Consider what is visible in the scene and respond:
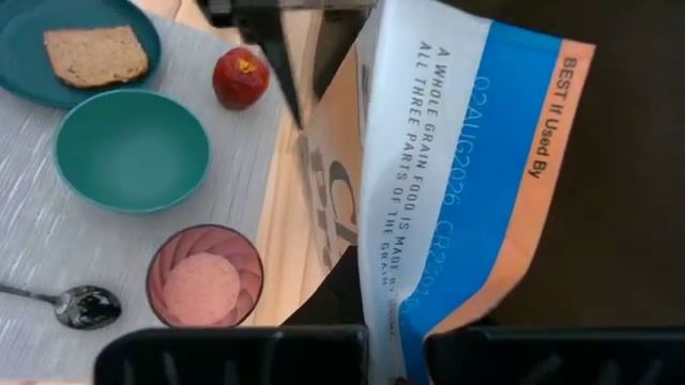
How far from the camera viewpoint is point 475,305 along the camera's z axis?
7.2 centimetres

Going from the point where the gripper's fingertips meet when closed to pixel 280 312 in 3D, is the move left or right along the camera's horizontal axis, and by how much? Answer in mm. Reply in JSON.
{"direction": "left", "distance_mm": 87}

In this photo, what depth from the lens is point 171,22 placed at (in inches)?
21.74

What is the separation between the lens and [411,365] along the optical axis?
0.070m

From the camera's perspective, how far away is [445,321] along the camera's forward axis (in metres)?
0.062

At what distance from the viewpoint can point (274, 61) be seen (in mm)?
218

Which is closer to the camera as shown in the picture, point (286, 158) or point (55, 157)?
point (55, 157)

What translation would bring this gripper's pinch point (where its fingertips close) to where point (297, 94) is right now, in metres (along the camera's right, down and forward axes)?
(-0.038, -0.086, 0.122)

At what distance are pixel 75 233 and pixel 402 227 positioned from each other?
17.70 inches

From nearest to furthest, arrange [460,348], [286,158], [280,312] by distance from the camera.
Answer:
1. [460,348]
2. [280,312]
3. [286,158]

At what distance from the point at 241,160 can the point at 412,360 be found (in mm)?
479

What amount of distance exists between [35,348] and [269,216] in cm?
28.3

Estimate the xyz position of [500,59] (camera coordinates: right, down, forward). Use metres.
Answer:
(0.035, -0.029, 0.074)

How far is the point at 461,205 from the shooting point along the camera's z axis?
7.6 cm

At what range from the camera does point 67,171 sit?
36.1cm

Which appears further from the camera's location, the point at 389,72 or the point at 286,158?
the point at 286,158

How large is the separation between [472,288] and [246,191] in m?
0.450

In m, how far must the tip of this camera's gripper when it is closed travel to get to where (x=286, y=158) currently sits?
0.452

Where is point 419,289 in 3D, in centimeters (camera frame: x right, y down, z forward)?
(1.7, 2.0, 7.4)

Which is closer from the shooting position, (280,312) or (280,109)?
(280,312)

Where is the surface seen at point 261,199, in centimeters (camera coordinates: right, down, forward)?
(-11.1, 0.5, 50.3)

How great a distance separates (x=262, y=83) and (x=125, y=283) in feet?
1.005

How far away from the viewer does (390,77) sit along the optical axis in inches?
2.83

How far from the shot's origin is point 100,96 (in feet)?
1.244

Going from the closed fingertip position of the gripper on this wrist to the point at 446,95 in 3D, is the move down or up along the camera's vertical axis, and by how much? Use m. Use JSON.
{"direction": "up", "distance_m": 0.040}

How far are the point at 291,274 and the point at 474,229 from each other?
0.428 meters

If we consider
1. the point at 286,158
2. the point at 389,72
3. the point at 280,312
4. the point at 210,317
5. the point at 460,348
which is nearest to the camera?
the point at 460,348
